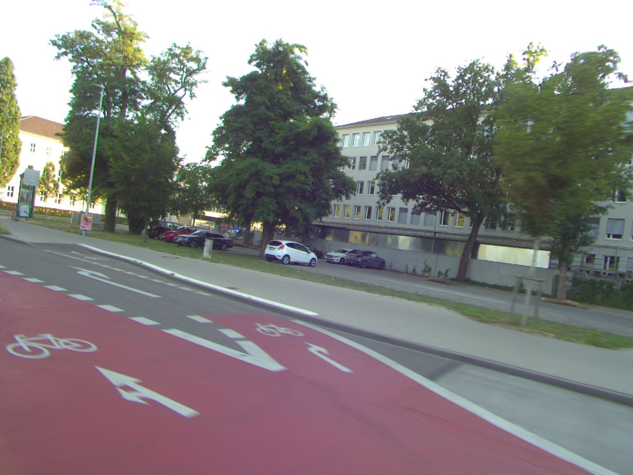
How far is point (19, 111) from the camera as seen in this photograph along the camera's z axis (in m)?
62.4

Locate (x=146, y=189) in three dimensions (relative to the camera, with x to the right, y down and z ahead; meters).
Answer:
(-10.46, -2.85, 24.80)

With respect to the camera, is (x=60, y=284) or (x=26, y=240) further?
(x=26, y=240)

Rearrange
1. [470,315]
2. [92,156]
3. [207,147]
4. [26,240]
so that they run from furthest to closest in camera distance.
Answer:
[207,147] > [92,156] > [26,240] > [470,315]

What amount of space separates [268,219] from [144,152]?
905 centimetres

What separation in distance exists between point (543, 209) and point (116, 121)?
25915 mm

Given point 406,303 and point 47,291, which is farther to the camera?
point 406,303

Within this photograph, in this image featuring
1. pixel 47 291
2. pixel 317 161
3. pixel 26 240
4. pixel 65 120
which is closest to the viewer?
pixel 47 291

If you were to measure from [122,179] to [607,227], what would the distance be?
128 feet

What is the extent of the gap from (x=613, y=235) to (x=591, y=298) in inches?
439

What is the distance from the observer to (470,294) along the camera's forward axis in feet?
71.5

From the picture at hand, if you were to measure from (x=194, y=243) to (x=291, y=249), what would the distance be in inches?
371

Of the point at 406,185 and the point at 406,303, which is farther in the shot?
the point at 406,185

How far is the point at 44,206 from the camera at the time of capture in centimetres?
7575

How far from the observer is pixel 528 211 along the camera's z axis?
10195 millimetres

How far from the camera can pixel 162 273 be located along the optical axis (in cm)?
1287

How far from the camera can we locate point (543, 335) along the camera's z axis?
9115 millimetres

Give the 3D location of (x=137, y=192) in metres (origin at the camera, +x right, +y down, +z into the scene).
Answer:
(-11.41, -2.77, 25.65)

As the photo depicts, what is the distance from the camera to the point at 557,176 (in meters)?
9.06

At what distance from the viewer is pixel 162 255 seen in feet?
59.8

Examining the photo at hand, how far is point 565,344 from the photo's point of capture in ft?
27.5

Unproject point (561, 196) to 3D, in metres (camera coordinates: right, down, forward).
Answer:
(6.28, -1.00, 9.72)

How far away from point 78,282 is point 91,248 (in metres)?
9.90
